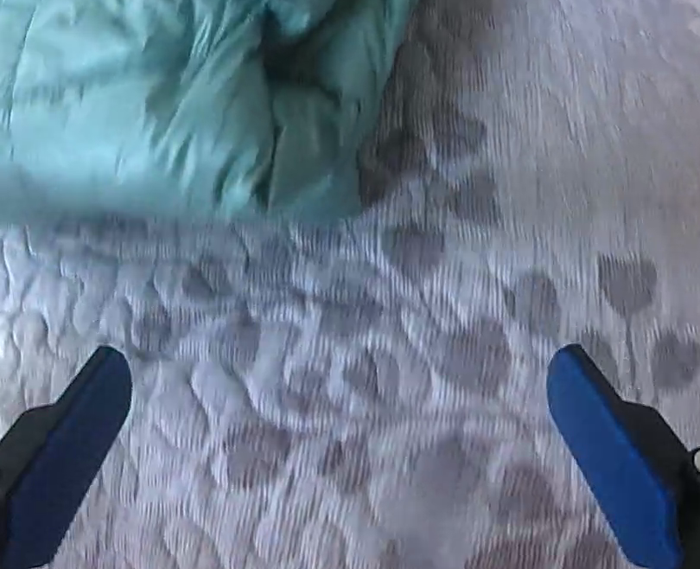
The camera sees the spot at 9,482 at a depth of 68 millimeters.
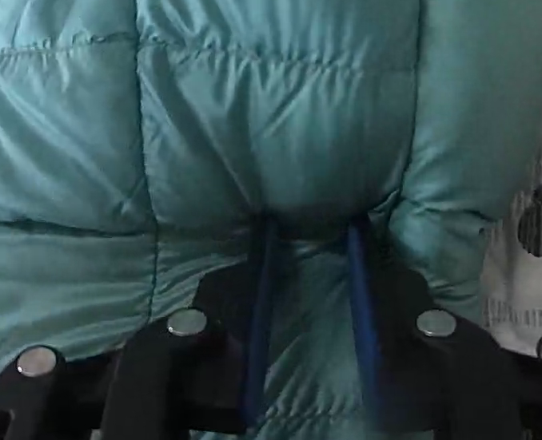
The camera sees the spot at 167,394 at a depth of 68 millimeters.
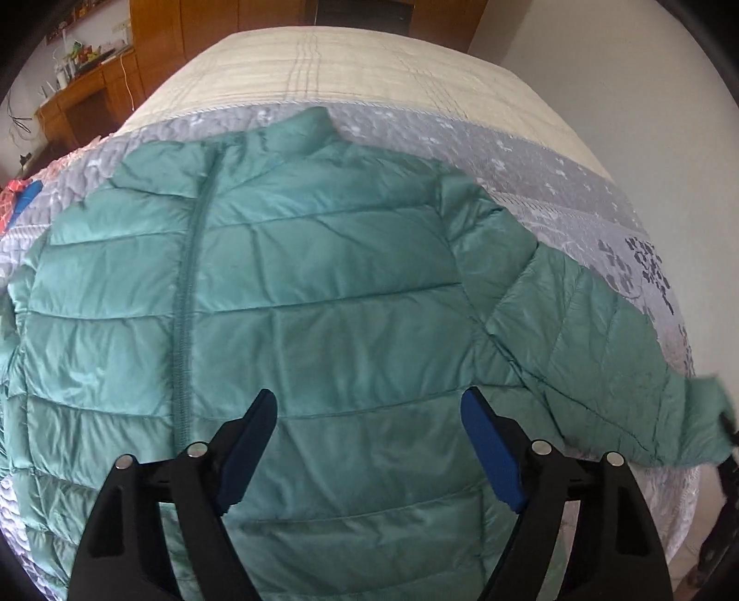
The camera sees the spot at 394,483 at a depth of 109 millimeters.
